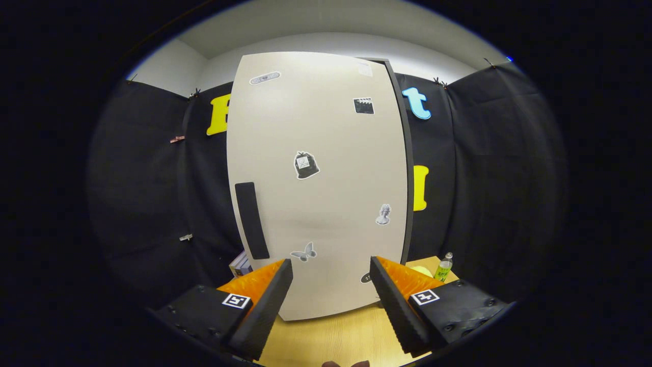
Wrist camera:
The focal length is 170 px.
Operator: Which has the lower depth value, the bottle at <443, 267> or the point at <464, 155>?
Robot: The bottle at <443, 267>
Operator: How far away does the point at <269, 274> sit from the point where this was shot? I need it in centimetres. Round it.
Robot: 11 centimetres
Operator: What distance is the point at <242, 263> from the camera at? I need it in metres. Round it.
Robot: 0.48 metres
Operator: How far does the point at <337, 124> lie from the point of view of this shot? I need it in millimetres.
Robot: 273 millimetres
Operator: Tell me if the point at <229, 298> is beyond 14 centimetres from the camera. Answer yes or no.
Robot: No
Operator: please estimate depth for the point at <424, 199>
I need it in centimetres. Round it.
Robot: 86 centimetres
